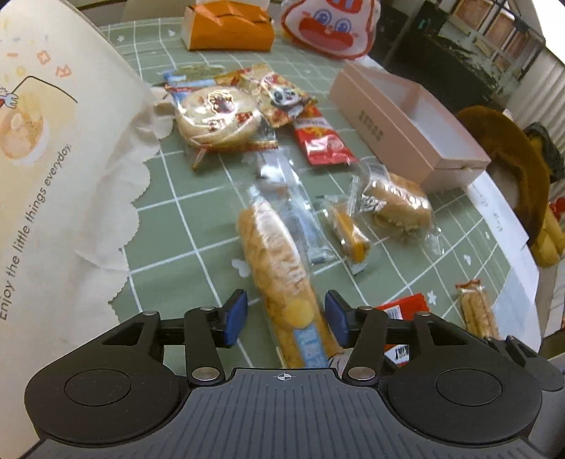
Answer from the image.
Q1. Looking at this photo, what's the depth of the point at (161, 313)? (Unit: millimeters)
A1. about 148 millimeters

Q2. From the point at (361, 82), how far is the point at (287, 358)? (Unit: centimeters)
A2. about 33.0 centimeters

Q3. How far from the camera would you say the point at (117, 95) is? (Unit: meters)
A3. about 0.175 meters

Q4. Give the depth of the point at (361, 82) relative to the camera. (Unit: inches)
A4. about 11.7 inches

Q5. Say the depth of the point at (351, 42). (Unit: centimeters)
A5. about 45.1 centimeters

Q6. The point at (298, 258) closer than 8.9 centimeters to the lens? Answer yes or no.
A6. no

